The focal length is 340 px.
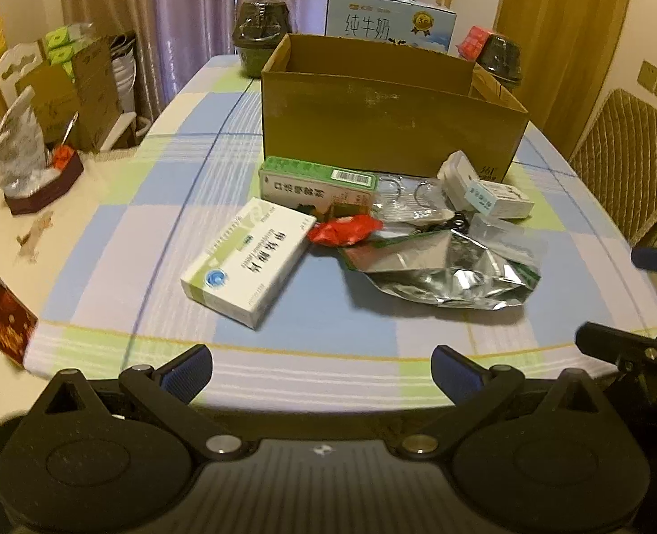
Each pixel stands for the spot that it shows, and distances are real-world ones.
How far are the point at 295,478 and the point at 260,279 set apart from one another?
230 millimetres

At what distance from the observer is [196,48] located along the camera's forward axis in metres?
1.281

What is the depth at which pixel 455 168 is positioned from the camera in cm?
37.1

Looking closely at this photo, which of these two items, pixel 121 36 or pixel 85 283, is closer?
pixel 85 283

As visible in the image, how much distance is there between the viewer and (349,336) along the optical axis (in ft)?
0.889

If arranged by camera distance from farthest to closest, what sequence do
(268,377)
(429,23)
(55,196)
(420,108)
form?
(55,196) → (429,23) → (420,108) → (268,377)

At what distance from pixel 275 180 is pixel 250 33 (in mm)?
426

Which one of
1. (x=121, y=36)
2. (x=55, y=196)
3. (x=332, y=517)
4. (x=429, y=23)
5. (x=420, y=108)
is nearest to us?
(x=332, y=517)

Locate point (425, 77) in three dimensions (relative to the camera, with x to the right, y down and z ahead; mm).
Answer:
(177, -342, 518)

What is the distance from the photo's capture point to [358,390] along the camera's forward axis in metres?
0.243

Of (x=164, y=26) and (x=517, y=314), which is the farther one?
(x=164, y=26)

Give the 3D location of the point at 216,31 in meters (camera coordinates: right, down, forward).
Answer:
(-0.522, -1.108, 1.226)

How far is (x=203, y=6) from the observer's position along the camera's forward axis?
3.662 ft

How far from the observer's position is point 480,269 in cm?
28.3

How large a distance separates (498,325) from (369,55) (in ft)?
1.541

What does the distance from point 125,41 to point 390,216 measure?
5.358ft

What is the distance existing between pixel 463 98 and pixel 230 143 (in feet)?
1.055

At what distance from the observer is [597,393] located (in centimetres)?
6.5

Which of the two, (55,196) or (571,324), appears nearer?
(571,324)

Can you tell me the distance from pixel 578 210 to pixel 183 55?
1.701 metres

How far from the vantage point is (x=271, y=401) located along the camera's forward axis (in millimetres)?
230

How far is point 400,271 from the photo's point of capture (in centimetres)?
28.1

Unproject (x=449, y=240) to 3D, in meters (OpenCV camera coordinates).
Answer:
(0.111, -0.024, 0.292)
